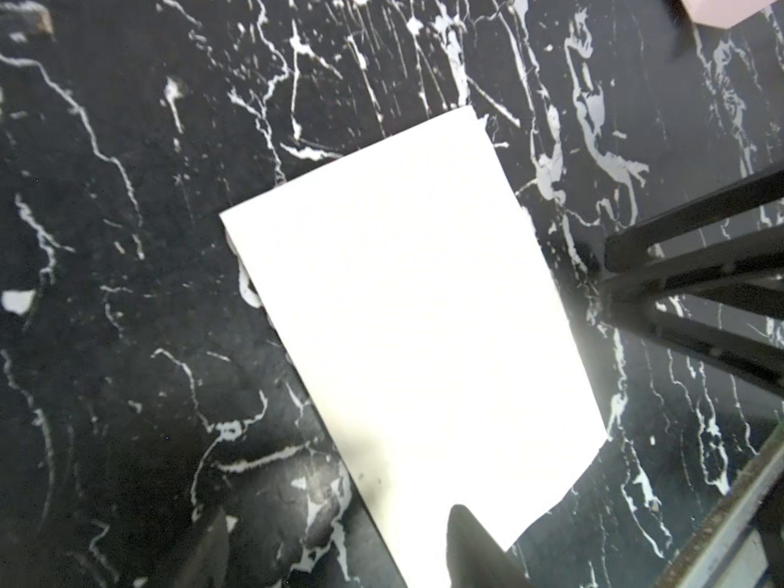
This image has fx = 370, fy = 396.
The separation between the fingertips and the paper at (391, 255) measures 7.8 cm.
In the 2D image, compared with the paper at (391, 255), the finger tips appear lower.
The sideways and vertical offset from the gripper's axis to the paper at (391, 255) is 1.8 cm to the right and 5.0 cm up.
